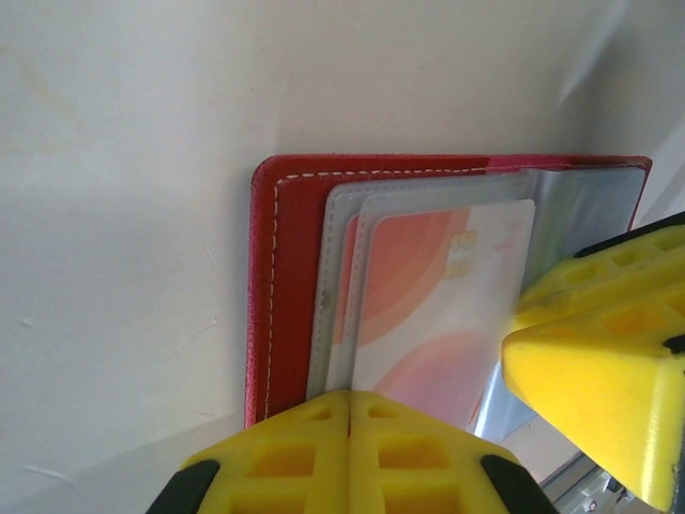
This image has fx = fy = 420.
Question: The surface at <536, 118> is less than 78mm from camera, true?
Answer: Nope

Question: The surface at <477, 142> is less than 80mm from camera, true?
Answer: Nope

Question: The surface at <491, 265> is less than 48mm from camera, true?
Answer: Nope

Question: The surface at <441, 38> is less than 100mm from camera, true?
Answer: Yep

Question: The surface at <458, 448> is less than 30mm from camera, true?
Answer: Nope

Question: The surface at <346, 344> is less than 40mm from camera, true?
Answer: Nope

